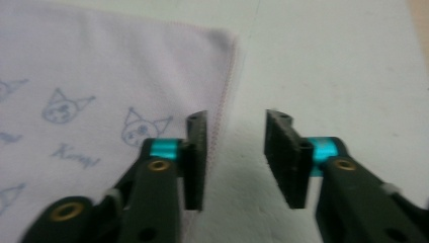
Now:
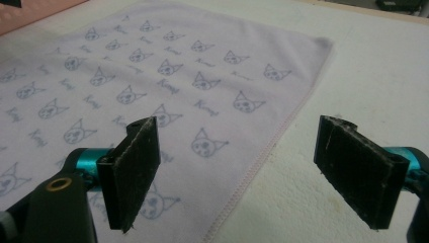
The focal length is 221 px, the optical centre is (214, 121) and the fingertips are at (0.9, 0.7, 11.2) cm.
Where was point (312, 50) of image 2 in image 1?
[205, 57]
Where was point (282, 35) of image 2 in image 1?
[154, 36]
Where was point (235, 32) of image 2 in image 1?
[70, 42]
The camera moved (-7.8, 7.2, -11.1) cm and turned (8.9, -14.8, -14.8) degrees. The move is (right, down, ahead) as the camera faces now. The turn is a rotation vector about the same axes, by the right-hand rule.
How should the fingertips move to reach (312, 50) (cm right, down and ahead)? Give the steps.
Same point in image 1: (205, 57)
Lens distortion: small
Corrected for the turn = (205, 57) rotated by (-8.9, 14.8, 14.8) degrees = (274, 99)
Shift in y = 99 - 50 = 49 px
Pixels from centre = 99 - 121 = -22 px
Depth = (focal length × move down - pixels from centre × move ahead) / shift = (221 × 7.2 - (-22) × (-11.1)) / 49 = (1591.2 - 244.2) / 49 = 1347 / 49 = 27.5 cm
Right of the camera = (x - centre x) × depth / focal length = (312 - 214) × 27.5 / 221 = 12.2 cm
Down from the camera = (y - centre y) × depth / focal length = (50 - 121) × 27.5 / 221 = -8.8 cm
Offset = (right, down, depth) - fingertips = (12.2, -8.8, 27.5) - (0.9, 0.7, 11.2) = (11.3, -9.5, 16.3) cm
Between the fingers? no
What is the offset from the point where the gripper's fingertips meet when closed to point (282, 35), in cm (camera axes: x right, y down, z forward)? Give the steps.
Same point in image 1: (154, 36)
Lens distortion: small
Corrected for the turn = (154, 36) rotated by (-8.9, 14.8, 14.8) degrees = (231, 70)
Shift in x = 231 - 282 = -51 px
Pixels from centre = 231 - 214 = 17 px
Depth = (focal length × move right - pixels from centre × move ahead) / shift = (221 × (-7.8) - 17 × (-11.1)) / (-51) = (-1723.8 - (-188.7)) / (-51) = -1535.1 / (-51) = 30.1 cm
Right of the camera ≈ 9.4 cm
Down from the camera ≈ -11.7 cm
Offset = (right, down, depth) - fingertips = (9.4, -11.7, 30.1) - (0.9, 0.7, 11.2) = (8.5, -12.4, 18.9) cm
Between the fingers? no
